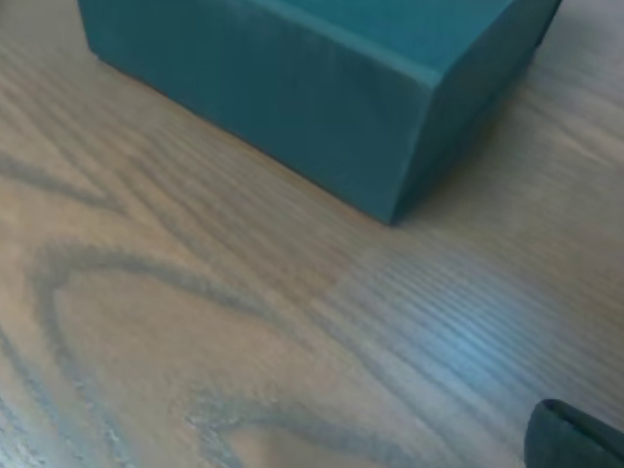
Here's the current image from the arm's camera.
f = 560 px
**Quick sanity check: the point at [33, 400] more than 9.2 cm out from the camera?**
yes

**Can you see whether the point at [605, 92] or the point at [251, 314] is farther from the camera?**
the point at [605, 92]

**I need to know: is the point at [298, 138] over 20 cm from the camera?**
yes

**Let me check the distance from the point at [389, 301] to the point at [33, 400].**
about 14.6 cm

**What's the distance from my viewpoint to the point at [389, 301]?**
about 23.9 cm

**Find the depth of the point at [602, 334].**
about 24.0 cm

